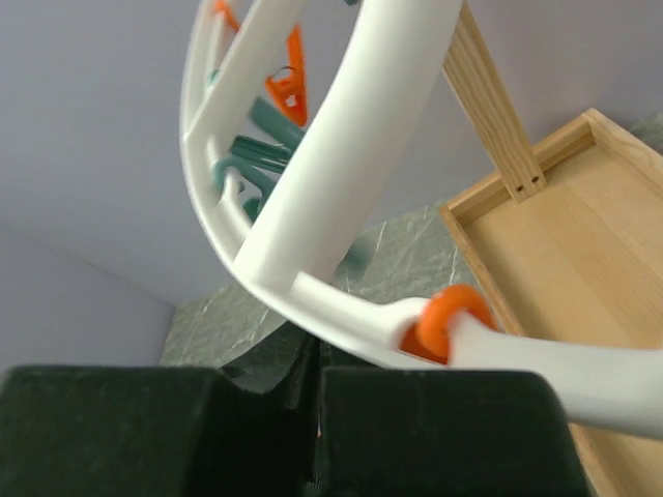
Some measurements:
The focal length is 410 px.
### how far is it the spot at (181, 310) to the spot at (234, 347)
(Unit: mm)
about 283 mm

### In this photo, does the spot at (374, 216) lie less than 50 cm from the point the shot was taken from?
nope

